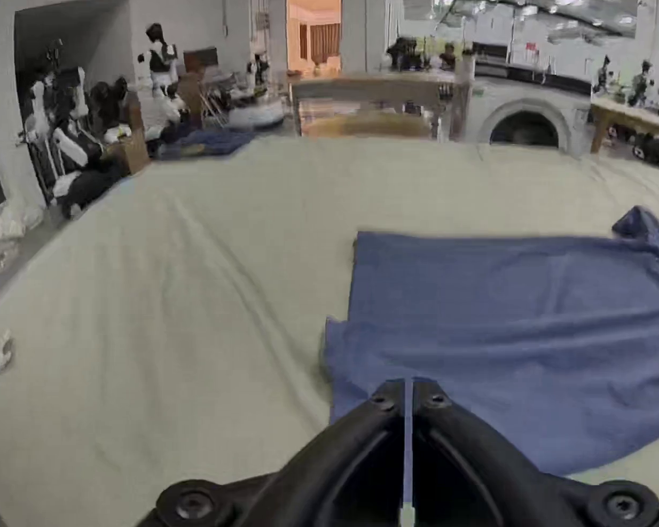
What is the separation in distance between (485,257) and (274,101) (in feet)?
12.956

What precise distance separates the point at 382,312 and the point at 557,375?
18.7 cm

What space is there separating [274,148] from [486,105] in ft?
2.982

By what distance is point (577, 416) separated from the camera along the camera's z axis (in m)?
0.179

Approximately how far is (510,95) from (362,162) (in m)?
0.866

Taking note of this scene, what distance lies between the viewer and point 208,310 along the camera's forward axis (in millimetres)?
340

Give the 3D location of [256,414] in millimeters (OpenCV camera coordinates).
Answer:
(-67, 127, 239)

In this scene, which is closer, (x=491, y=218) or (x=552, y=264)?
(x=552, y=264)

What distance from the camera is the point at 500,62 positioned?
93.0 centimetres

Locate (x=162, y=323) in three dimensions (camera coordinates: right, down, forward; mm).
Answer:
(-199, 71, 328)

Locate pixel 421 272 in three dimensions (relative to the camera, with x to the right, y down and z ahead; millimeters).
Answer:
(107, 11, 347)

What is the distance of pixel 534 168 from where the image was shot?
2.015 feet

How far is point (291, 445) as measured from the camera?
216 millimetres

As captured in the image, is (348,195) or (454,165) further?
(454,165)

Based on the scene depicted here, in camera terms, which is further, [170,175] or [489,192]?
[170,175]

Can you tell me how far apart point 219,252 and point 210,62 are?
5.510 metres

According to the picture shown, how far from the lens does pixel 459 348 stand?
10.25 inches

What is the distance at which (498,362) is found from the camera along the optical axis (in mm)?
240

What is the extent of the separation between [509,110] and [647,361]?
1231mm

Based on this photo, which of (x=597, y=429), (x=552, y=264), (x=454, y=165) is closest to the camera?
(x=597, y=429)

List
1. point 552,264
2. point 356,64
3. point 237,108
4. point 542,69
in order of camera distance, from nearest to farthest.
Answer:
point 552,264 → point 542,69 → point 237,108 → point 356,64

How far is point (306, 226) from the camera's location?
18.40 inches

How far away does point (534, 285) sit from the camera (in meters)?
0.299
